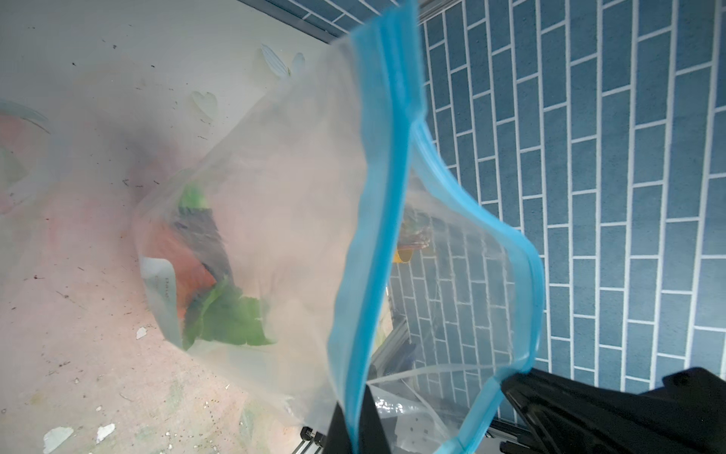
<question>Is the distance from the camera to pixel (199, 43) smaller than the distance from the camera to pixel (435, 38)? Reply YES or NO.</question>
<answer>YES</answer>
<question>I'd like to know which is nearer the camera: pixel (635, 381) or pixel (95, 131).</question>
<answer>Pixel (95, 131)</answer>
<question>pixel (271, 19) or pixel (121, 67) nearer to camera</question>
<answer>Pixel (121, 67)</answer>
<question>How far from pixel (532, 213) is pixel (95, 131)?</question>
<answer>725 millimeters</answer>
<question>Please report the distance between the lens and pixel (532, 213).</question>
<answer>556 millimeters</answer>
